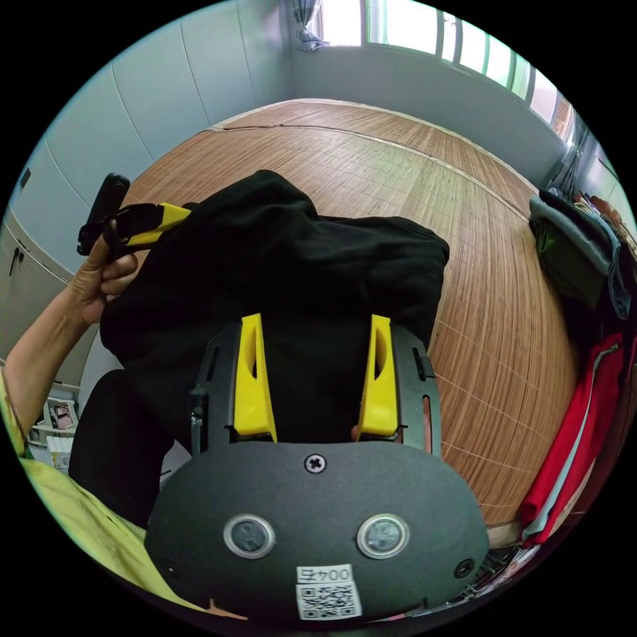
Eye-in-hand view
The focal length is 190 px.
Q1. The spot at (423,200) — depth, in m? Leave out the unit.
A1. 0.277

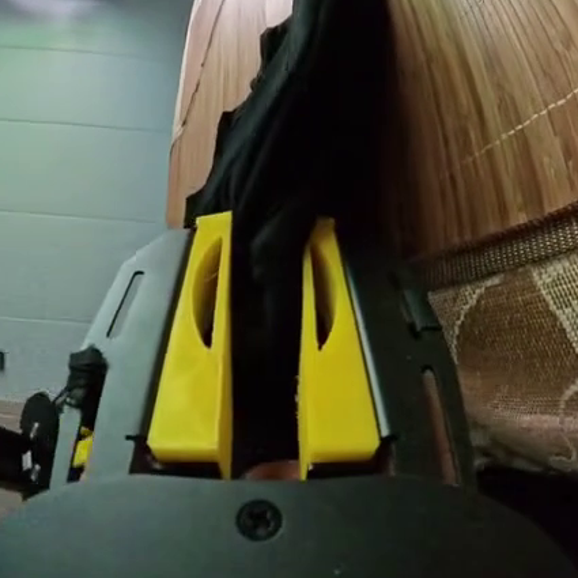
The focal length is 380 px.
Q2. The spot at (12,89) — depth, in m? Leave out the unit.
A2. 1.618

